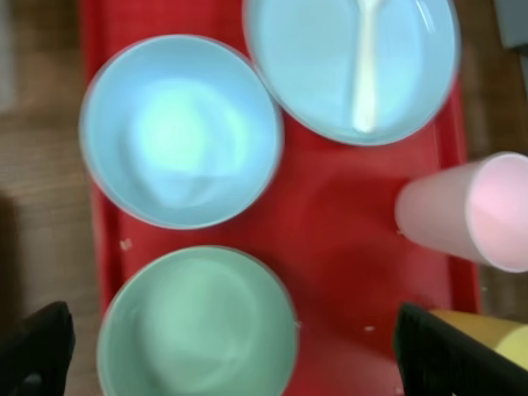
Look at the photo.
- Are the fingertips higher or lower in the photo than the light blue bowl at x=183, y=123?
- The fingertips are lower in the photo.
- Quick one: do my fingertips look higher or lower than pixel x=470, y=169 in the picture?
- In the picture, the fingertips appear lower than pixel x=470, y=169.
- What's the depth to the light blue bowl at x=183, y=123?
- 27.4 centimetres.
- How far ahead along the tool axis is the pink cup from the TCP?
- 15.3 centimetres along the approach axis.
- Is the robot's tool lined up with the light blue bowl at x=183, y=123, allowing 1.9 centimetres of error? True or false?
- false
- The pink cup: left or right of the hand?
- Should be right.
